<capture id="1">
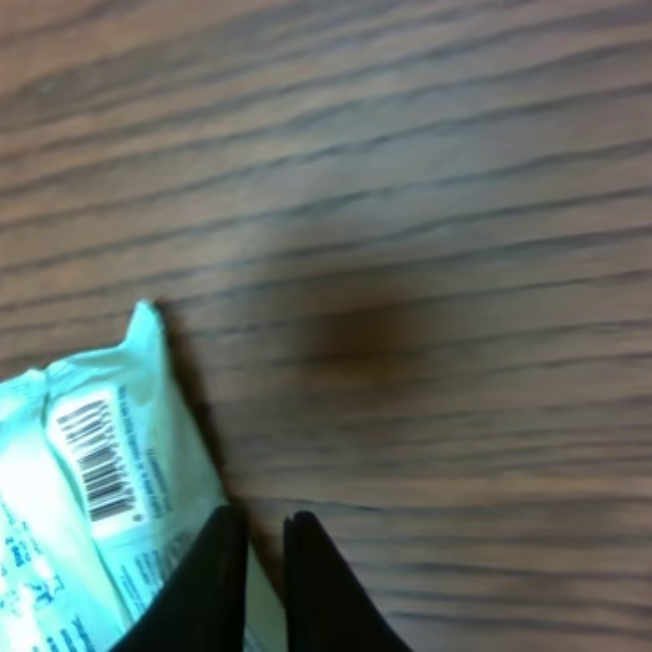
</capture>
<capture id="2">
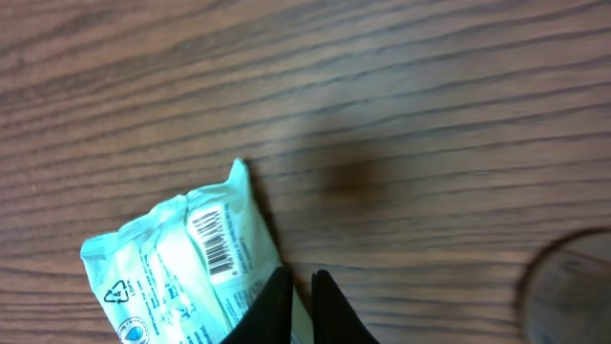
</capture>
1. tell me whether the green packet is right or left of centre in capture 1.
left
